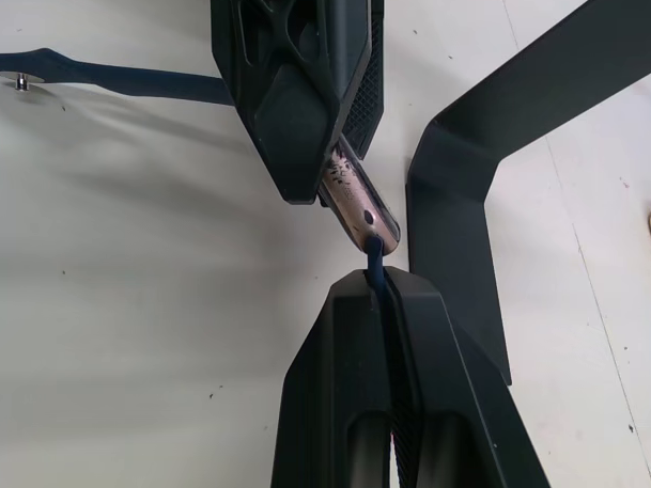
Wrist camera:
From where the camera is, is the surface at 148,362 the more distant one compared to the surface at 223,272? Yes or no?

no

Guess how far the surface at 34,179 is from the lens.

12.4 cm

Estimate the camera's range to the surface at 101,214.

13.0 cm

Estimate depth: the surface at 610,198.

33.5 cm

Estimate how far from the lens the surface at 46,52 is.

13.8 cm

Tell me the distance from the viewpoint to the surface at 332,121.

7.6 cm

